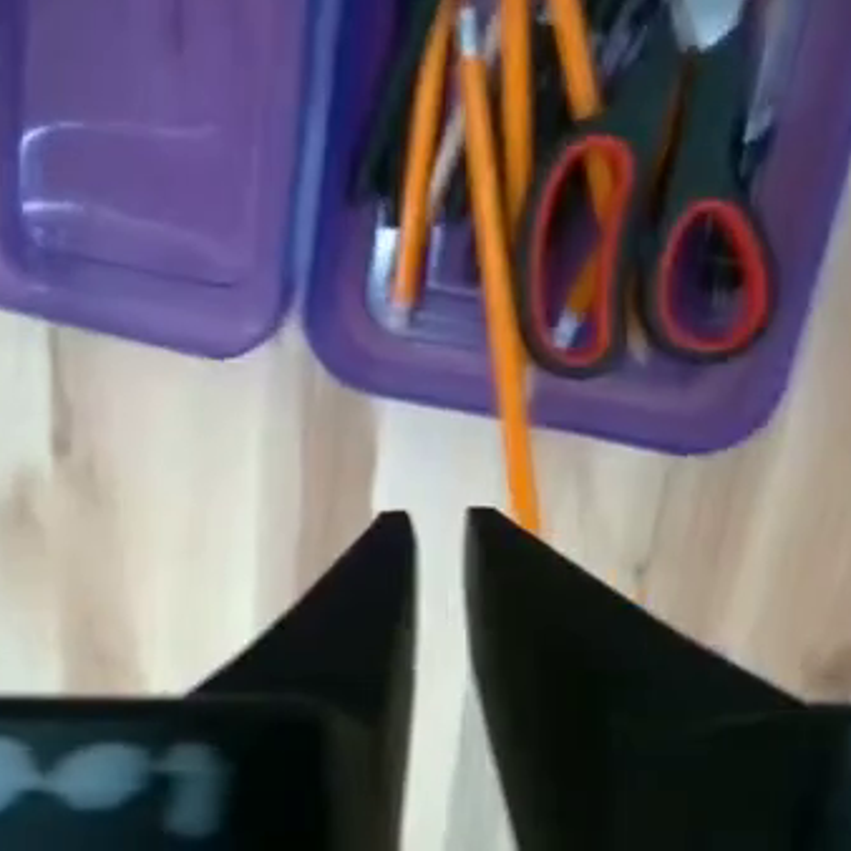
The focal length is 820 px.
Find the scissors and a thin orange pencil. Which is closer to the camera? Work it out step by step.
Scissors: at (663, 134), depth ≈ 21.8 cm
Thin orange pencil: at (434, 59), depth ≈ 24.0 cm
Depths: 21.8 < 24.0
Closer: scissors
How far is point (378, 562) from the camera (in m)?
0.088
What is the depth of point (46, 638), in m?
0.354
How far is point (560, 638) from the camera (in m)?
0.070
